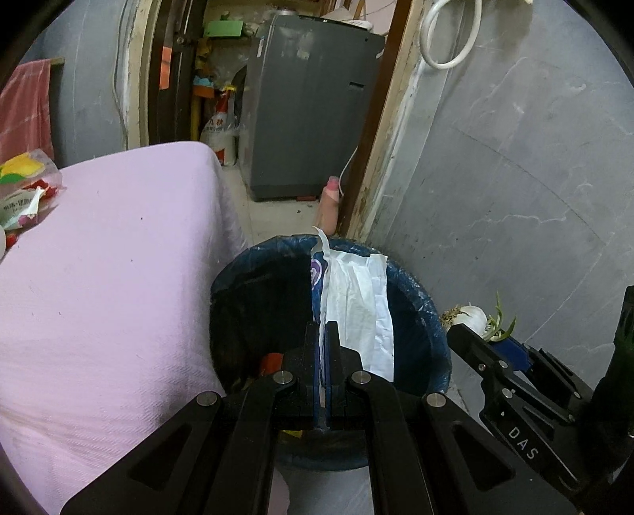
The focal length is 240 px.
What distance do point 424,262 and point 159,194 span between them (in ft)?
2.395

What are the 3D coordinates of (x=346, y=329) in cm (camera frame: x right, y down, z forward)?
(1.6, 3.5, 13.5)

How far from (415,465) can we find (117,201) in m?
0.228

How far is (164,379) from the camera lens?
6.8cm

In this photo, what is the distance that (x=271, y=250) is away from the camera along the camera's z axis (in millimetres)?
289

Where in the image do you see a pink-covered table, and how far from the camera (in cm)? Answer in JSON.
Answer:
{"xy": [111, 269], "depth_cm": 9.3}

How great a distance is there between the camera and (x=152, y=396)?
0.062m

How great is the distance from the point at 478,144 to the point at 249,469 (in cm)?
69.6

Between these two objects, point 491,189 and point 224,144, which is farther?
point 224,144

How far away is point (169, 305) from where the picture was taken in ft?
0.289

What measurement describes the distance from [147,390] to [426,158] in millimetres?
809

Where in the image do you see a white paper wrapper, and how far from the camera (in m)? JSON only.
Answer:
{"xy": [357, 313], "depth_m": 0.141}

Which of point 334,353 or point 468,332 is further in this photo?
point 468,332

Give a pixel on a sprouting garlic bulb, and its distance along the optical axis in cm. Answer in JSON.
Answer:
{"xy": [472, 315], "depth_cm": 14.4}

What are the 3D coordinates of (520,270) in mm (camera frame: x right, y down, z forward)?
(448, 8, 401)

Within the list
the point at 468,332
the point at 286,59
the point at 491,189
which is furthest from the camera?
the point at 286,59

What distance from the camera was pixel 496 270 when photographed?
468 millimetres

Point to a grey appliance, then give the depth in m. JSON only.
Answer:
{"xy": [305, 119], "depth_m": 0.854}

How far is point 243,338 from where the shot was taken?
1.125 ft

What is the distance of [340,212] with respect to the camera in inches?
36.56

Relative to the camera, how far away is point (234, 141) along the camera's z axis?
1277mm

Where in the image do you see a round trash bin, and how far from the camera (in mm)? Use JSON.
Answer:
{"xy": [426, 313], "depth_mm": 268}
